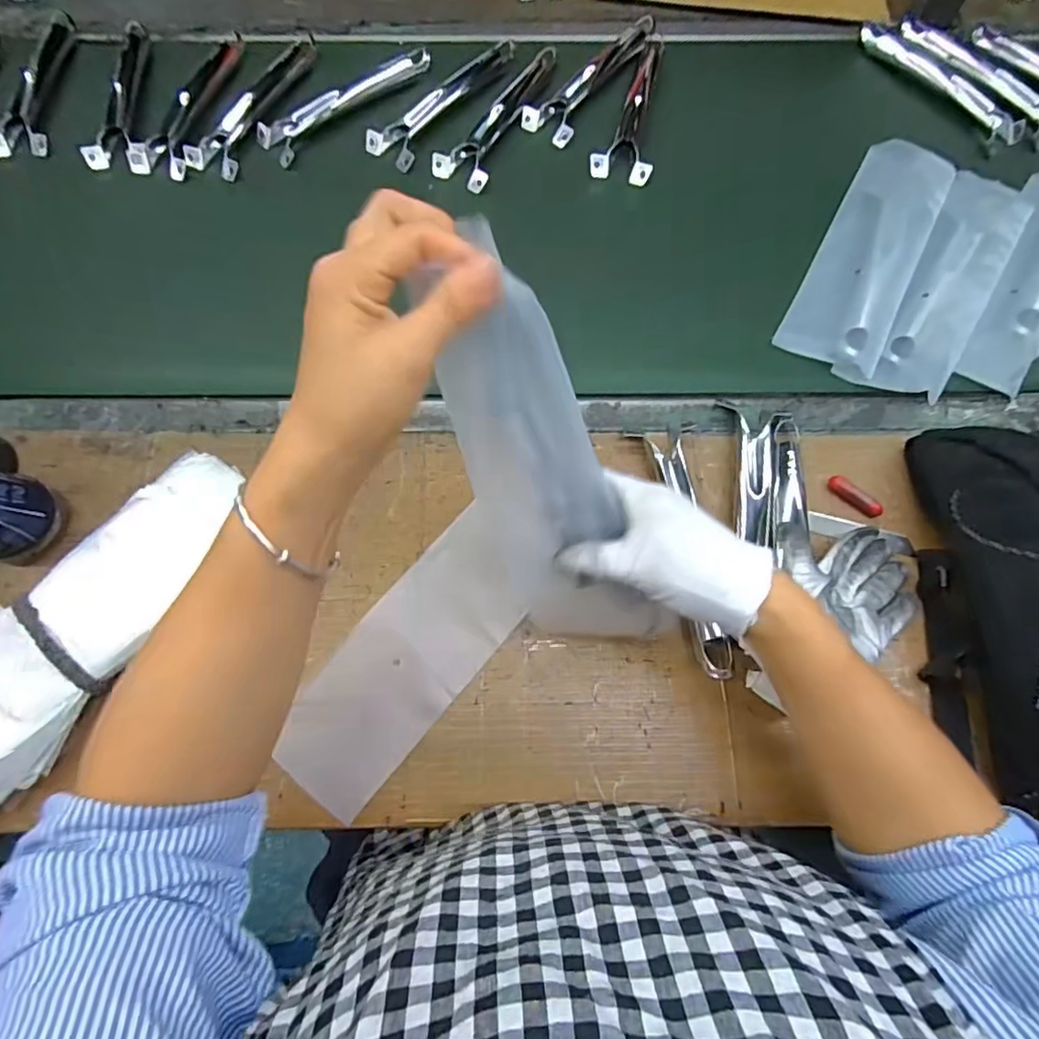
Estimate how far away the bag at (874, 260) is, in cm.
55.7
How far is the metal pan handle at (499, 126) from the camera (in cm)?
62.4
